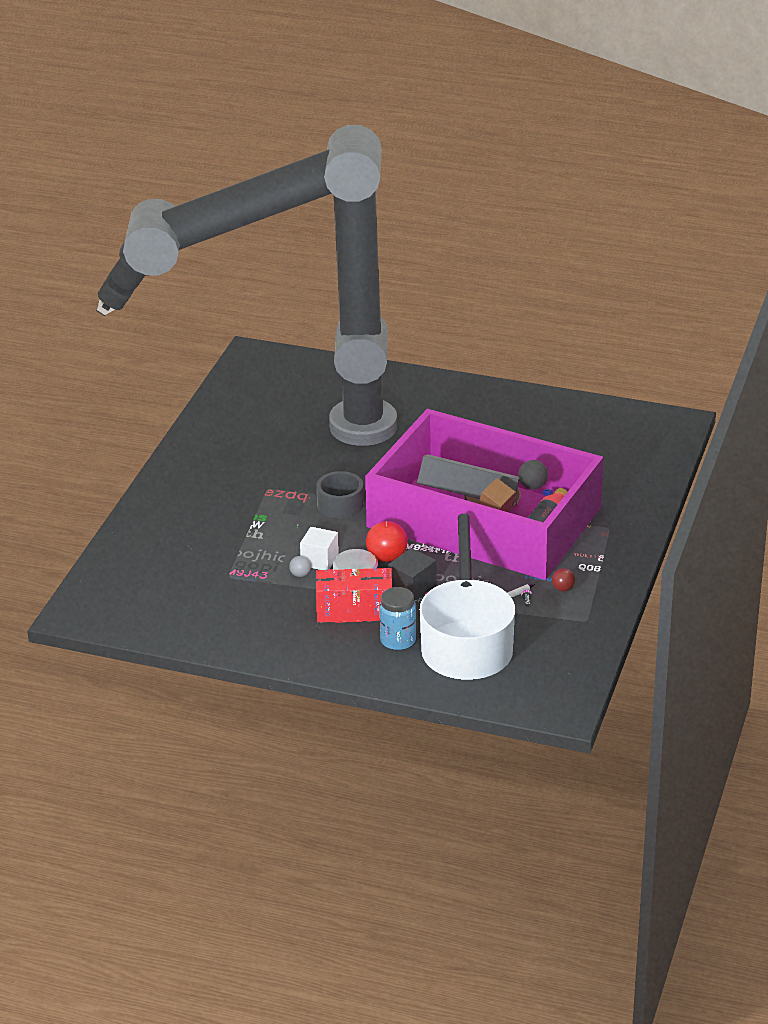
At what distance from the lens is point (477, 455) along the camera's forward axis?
472.0 cm

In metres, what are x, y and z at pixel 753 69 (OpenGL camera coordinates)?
(1.184, 1.418, -7.655)

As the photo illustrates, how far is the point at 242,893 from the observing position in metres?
4.894

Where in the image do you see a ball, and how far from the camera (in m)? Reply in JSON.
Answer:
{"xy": [563, 580], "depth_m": 4.417}

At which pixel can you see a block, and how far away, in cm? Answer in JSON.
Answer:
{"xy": [319, 547], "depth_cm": 447.9}

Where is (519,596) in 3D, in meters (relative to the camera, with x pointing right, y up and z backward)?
(0.252, -0.157, -4.435)

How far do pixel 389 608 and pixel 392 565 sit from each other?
178 mm

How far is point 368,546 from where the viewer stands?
14.778 feet

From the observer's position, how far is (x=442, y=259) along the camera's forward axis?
698.3cm

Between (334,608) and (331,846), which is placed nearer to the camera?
(334,608)

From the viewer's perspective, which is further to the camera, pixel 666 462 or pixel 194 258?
pixel 194 258

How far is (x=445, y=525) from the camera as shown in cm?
452.0

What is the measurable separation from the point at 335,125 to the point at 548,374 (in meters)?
1.619

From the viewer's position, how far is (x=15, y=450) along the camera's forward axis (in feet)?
20.390

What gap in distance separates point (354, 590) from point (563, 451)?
1.802ft

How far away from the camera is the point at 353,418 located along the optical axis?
484.2 centimetres

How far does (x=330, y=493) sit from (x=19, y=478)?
1.633 m

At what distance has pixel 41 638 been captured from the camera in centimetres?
437.9

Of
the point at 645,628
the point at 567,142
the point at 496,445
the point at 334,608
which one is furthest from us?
the point at 567,142
